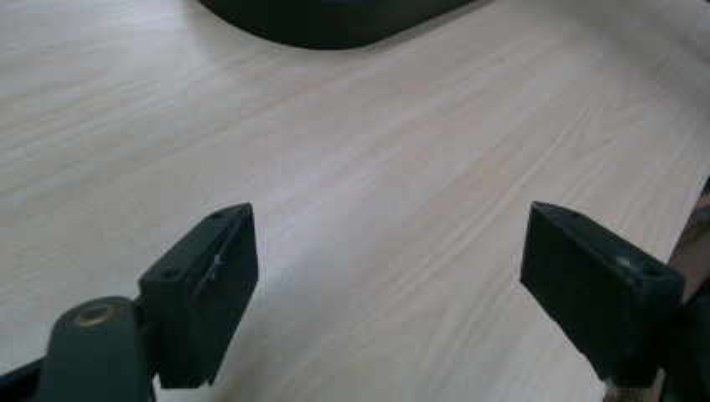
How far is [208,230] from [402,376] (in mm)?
93

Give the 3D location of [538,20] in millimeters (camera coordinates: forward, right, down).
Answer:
(287, 146, -143)

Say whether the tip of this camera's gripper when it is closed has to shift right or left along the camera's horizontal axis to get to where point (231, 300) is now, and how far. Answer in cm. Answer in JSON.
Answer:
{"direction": "left", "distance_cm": 3.8}

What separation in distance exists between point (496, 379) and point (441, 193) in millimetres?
84

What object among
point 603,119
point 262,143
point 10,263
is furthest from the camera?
point 603,119

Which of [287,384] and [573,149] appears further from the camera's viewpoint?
[573,149]

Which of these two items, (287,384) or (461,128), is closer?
(287,384)

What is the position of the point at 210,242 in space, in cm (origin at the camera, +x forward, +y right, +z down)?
(7.6, -3.0, 0.9)

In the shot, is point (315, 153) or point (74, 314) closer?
point (74, 314)

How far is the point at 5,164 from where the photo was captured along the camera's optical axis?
0.13 metres

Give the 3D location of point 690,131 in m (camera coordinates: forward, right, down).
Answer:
(0.267, 0.248, -0.052)

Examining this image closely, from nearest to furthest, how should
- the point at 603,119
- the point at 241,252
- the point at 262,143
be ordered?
the point at 241,252 < the point at 262,143 < the point at 603,119

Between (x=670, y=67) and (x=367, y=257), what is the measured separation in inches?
13.26

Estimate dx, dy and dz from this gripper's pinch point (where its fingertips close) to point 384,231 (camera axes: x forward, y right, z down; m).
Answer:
(0.047, 0.003, 0.006)

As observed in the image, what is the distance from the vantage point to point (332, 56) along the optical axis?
0.20 m

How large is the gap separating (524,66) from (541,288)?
209mm

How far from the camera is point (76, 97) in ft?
0.50

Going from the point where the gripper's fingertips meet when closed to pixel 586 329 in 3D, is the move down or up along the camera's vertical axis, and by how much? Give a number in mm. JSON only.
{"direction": "down", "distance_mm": 20}

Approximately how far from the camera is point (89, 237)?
12.9 centimetres

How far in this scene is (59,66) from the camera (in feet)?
0.52

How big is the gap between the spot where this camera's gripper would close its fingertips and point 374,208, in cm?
5.2

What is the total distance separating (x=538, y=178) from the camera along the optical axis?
0.20m

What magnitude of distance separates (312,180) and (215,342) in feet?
0.32

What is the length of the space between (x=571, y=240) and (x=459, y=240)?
0.09 meters

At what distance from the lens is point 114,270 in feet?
0.41

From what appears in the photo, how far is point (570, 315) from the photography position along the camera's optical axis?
0.271 ft

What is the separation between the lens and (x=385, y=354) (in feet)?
0.45
